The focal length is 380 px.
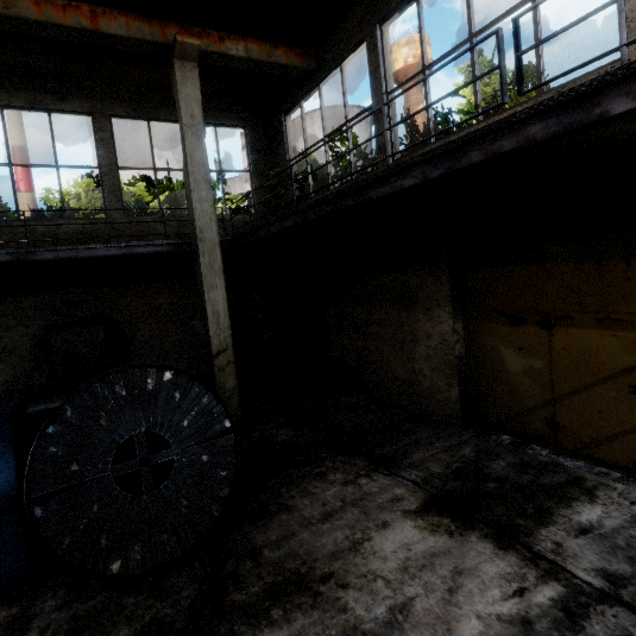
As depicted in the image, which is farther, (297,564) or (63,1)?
(63,1)

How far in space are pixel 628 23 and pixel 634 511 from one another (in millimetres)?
5350

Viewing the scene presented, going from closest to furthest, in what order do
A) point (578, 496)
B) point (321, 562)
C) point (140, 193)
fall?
1. point (321, 562)
2. point (578, 496)
3. point (140, 193)

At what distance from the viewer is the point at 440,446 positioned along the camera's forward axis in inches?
254

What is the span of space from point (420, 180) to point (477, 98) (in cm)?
307

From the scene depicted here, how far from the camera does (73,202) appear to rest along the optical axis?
13680mm

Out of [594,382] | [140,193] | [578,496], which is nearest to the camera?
[578,496]

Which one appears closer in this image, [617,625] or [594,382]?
[617,625]

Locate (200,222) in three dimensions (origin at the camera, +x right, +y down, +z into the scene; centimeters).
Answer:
(-243, -196, 753)

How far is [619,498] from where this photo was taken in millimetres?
4818

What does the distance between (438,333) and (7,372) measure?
939 cm

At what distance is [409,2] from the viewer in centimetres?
652

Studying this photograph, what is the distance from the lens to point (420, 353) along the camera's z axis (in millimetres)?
7578

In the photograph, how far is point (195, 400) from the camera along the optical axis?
175 inches

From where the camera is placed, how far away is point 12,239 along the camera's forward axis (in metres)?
8.21

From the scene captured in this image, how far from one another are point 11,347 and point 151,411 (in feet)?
21.8

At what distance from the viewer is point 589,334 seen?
17.6 feet

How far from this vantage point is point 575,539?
13.9 ft

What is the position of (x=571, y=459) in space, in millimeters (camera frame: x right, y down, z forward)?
(3555, 1976, 5739)

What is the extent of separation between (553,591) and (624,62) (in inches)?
164

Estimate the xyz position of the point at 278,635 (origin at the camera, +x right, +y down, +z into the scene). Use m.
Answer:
(-0.35, 2.70, 3.39)

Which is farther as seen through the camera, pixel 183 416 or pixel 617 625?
pixel 183 416

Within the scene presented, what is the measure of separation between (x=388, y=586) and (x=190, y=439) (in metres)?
2.46
